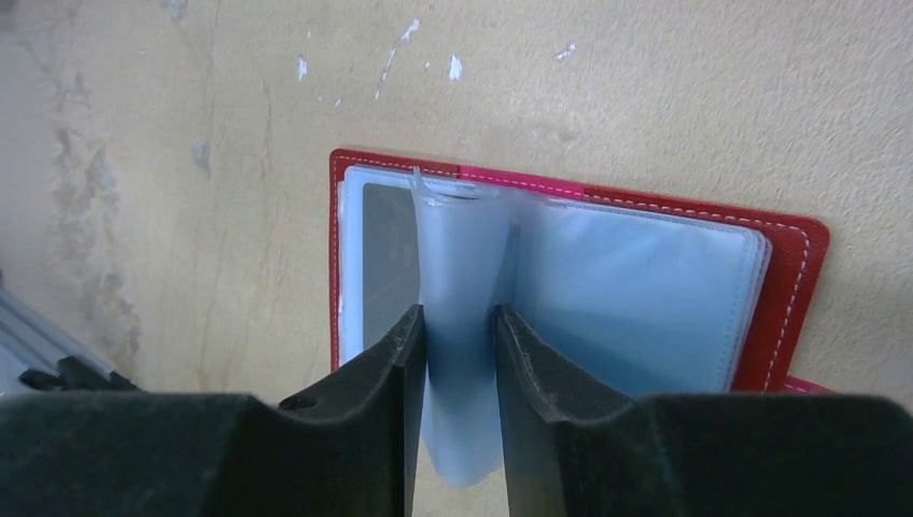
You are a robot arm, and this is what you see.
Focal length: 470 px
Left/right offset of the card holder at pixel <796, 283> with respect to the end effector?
Right by 8.3 centimeters
